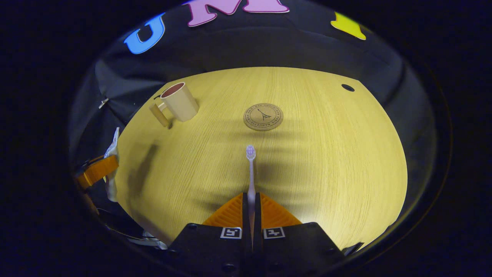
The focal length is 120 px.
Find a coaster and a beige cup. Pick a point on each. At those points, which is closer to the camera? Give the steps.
Coaster: at (263, 114), depth ≈ 27.4 cm
Beige cup: at (177, 97), depth ≈ 23.9 cm
Compare the depths: 23.9 < 27.4
Closer: beige cup
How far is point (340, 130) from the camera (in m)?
0.220
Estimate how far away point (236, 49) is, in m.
0.367
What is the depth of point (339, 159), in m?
0.185
